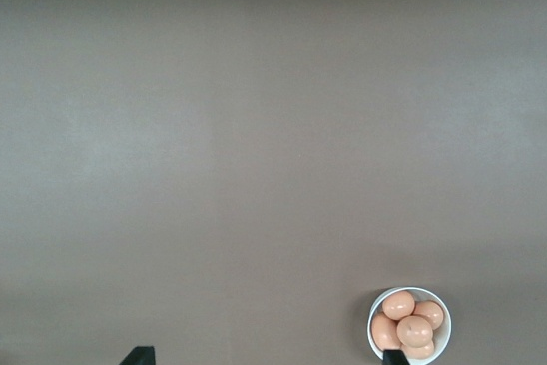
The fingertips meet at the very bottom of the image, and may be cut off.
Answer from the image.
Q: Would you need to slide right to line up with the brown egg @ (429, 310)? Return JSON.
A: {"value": true}
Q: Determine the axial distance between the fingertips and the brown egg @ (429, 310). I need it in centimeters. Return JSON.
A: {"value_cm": 36.6}
